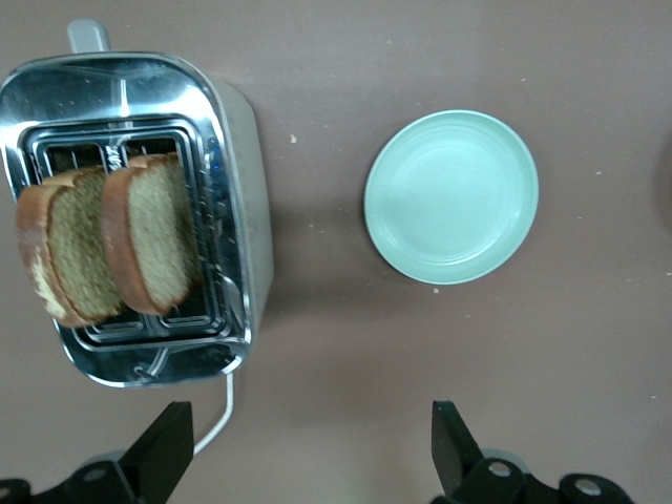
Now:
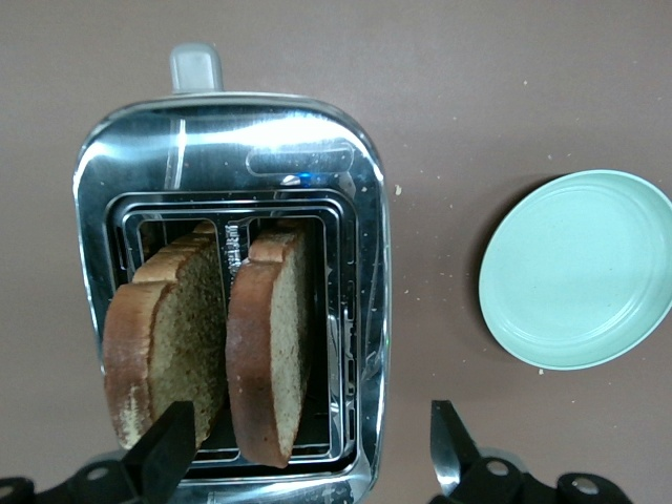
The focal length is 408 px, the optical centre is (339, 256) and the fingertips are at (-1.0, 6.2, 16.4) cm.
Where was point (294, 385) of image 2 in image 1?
[172, 265]
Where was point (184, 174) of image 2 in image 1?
[71, 110]
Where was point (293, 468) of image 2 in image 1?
[183, 334]
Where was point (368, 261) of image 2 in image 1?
[213, 168]
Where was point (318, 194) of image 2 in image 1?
[170, 121]
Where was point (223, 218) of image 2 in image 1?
[104, 142]
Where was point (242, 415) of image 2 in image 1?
[114, 267]
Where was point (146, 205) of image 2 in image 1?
[50, 135]
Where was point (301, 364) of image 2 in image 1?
[187, 258]
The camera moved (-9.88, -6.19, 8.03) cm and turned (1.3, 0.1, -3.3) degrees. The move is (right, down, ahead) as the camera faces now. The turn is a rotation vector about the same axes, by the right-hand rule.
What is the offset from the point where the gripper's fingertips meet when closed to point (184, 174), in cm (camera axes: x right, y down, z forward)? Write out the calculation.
Same point in image 1: (71, 110)
Lens distortion: small
Without the rotation = (71, 110) rotated by (-1.3, -0.1, 3.3) degrees = (81, 105)
Shift in x = 81 - 184 = -103 px
Pixels from centre = 81 - 339 = -258 px
Depth = (focal length * move right - pixels from centre * move ahead) / shift = (408 * (-9.88) - (-258) * 8.03) / (-103) = (-4031.04 - (-2071.74)) / (-103) = -1959.3 / (-103) = 19.0 cm
Right of the camera = (x - centre x) * depth / focal length = (184 - 339) * 19.0 / 408 = -7.2 cm
Down from the camera = (y - centre y) * depth / focal length = (174 - 256) * 19.0 / 408 = -3.8 cm
Offset = (right, down, depth) - fingertips = (-7.2, -3.8, 19.0) - (-1.0, 6.2, 16.4) = (-6.2, -10.0, 2.6) cm
Would the fingertips close on that exact spot? no
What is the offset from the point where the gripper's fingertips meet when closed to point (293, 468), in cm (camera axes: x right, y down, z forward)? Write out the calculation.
Same point in image 1: (183, 334)
Lens distortion: small
Without the rotation = (183, 334) rotated by (-1.3, -0.1, 3.3) degrees = (177, 334)
Shift in y = 334 - 468 = -134 px
Pixels from centre = 334 - 256 = 78 px
Depth = (focal length * move down - pixels from centre * move ahead) / shift = (408 * (-6.19) - 78 * 8.03) / (-134) = (-2525.52 - 626.34) / (-134) = -3151.86 / (-134) = 23.5 cm
Right of the camera = (x - centre x) * depth / focal length = (293 - 339) * 23.5 / 408 = -2.6 cm
Down from the camera = (y - centre y) * depth / focal length = (468 - 256) * 23.5 / 408 = 12.2 cm
Offset = (right, down, depth) - fingertips = (-2.6, 12.2, 23.5) - (-1.0, 6.2, 16.4) = (-1.6, 6.0, 7.1) cm
Would the fingertips close on that exact spot? no
